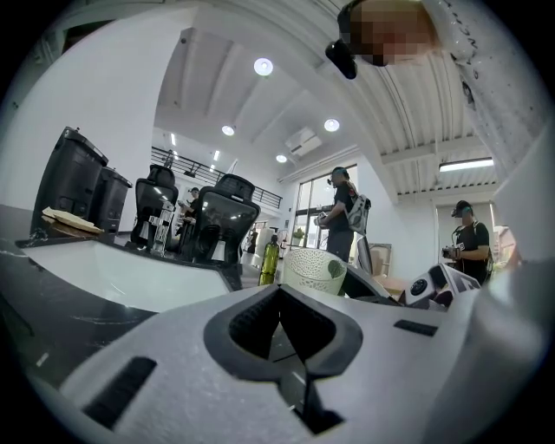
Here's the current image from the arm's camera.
Operator: Which has the larger distance to the camera, pixel x=287, y=136 or pixel x=166, y=257?
[A] pixel x=166, y=257
[B] pixel x=287, y=136
Robot: B
Operator: Which has the larger distance to the camera, pixel x=292, y=150 or pixel x=219, y=107?
[A] pixel x=219, y=107
[B] pixel x=292, y=150
Robot: B
Operator: Which has the larger distance to the camera, pixel x=166, y=272 or pixel x=178, y=296?
[A] pixel x=178, y=296
[B] pixel x=166, y=272
Robot: B
Operator: Please tell me the depth of pixel x=301, y=163 as seen from the camera.
[A] 4.26 m
[B] 6.19 m
Robot: B
